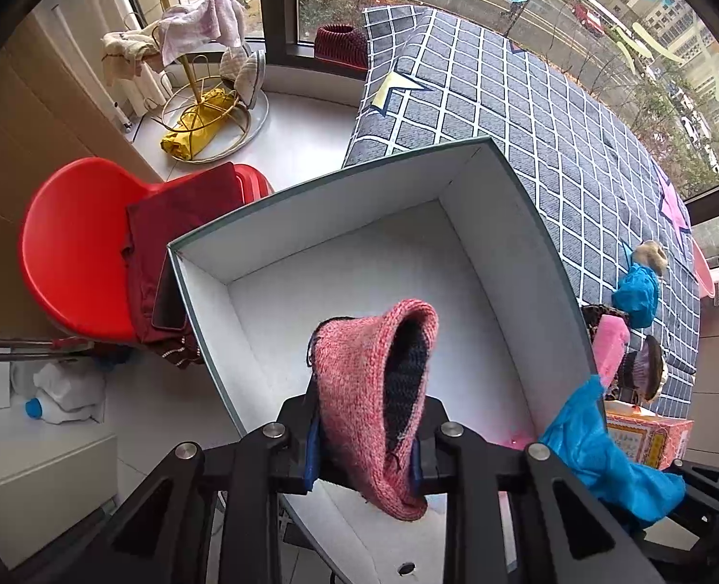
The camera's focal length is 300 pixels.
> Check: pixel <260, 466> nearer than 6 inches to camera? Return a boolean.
True
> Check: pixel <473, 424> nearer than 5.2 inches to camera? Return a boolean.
False
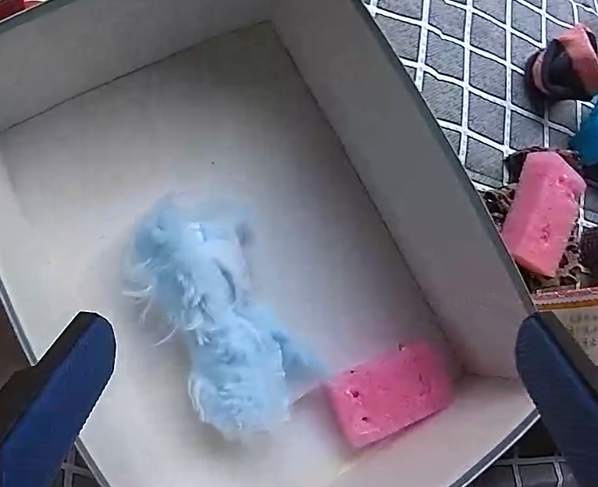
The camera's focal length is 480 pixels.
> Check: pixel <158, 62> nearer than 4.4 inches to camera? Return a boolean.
False
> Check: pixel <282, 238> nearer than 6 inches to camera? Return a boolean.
False
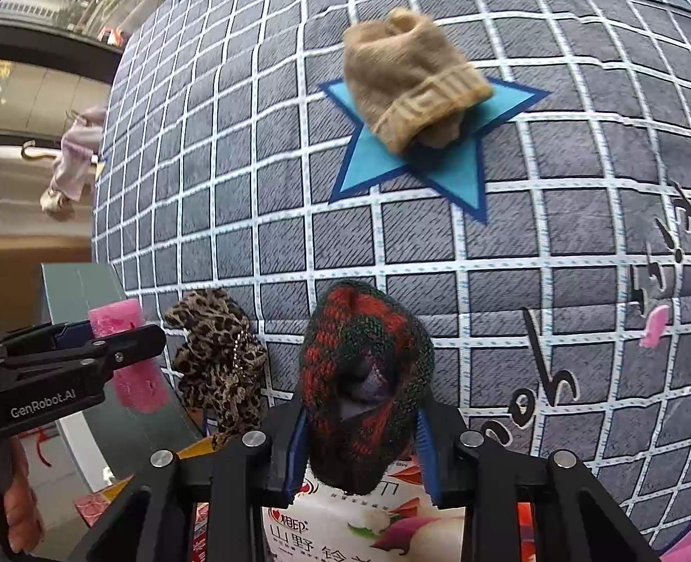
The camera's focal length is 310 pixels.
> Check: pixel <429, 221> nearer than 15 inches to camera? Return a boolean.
True
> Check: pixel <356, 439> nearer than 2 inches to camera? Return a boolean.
False
